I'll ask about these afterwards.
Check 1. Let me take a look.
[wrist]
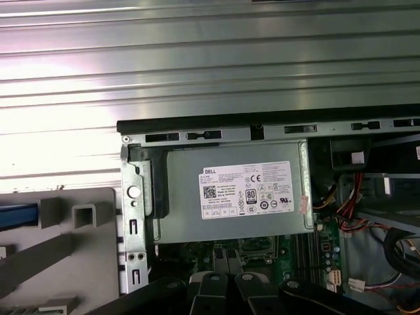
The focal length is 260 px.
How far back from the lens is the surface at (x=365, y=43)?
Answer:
approximately 0.391 metres
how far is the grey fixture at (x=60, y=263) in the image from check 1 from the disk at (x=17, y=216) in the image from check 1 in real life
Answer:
approximately 0.106 metres
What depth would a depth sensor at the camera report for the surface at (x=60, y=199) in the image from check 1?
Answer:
approximately 0.363 metres
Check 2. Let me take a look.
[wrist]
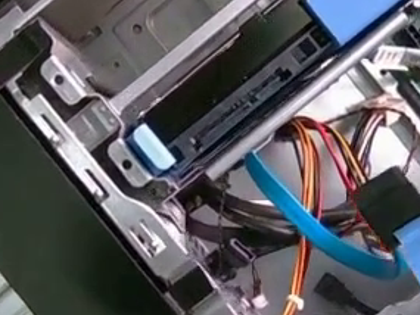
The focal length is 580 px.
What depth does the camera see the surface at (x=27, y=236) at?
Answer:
approximately 0.177 metres
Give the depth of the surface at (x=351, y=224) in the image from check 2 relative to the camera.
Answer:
approximately 0.291 metres
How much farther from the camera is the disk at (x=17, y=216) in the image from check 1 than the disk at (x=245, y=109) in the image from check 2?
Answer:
0.093 metres
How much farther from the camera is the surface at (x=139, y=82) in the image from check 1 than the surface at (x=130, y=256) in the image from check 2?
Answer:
0.202 metres
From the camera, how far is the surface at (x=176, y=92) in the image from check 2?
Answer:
approximately 0.195 metres
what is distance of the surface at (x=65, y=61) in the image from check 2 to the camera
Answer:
approximately 0.198 metres
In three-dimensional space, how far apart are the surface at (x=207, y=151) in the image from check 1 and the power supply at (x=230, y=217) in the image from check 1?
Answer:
approximately 0.058 metres
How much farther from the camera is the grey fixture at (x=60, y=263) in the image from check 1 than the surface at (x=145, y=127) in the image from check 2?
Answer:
0.170 metres
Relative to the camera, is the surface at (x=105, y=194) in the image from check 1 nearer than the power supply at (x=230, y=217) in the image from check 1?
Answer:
no
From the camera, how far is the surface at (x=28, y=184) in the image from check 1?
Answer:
approximately 0.370 metres
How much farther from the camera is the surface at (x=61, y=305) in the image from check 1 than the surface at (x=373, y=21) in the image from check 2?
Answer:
0.140 metres
